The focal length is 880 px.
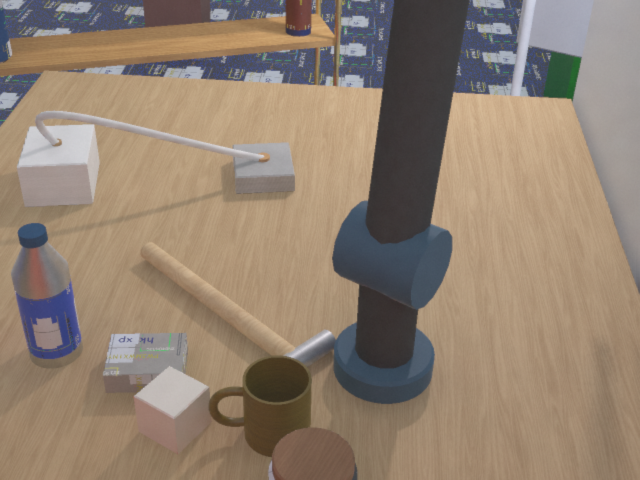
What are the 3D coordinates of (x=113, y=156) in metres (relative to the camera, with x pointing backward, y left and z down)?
(-1.432, 0.337, -0.136)

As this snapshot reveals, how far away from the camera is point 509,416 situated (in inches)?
38.74

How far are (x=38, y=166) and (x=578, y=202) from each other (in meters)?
0.810

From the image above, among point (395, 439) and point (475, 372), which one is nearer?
point (395, 439)

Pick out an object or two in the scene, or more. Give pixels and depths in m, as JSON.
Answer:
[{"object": "hammer", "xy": [235, 312], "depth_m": 1.081}, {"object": "cube", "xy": [173, 409], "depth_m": 0.905}]

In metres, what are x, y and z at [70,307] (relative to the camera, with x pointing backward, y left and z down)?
(-1.004, 0.285, 0.077)

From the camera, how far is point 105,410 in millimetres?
978

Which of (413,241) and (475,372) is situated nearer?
(413,241)

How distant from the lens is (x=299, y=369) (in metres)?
0.937

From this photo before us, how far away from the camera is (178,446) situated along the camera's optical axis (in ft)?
3.026

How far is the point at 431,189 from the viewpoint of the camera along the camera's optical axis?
87.6 cm

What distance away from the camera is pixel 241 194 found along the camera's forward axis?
1347 mm

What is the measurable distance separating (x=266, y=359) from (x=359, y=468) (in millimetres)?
150

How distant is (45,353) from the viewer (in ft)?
3.332

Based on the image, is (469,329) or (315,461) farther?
(469,329)

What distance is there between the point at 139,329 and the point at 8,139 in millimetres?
558

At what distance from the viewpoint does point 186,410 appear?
91.1cm

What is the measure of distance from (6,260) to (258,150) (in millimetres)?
421
